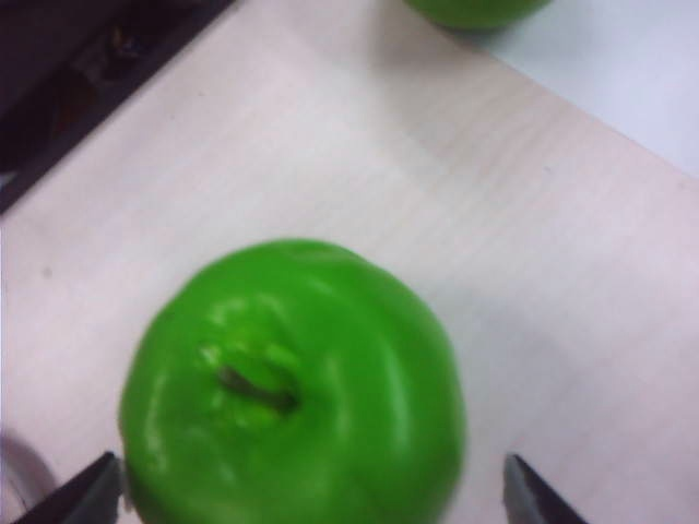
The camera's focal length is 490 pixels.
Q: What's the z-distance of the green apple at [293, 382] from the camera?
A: Maybe 9.7 centimeters.
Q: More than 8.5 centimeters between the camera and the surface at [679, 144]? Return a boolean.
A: True
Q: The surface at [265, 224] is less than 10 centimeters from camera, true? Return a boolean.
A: False
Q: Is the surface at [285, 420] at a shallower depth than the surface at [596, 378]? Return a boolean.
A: True
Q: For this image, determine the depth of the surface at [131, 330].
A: 17.1 centimeters or so.
